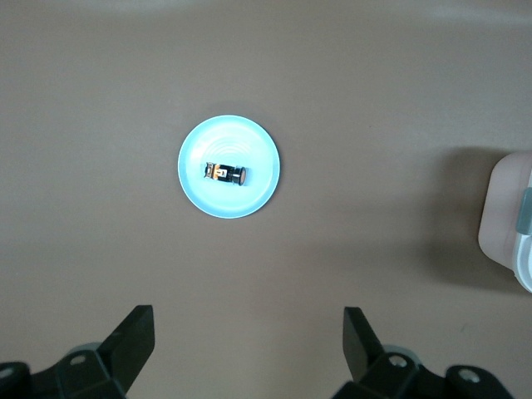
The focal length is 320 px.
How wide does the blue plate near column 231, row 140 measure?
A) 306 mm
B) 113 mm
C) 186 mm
C)
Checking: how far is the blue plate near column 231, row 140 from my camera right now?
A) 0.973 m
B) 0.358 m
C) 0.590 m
C)
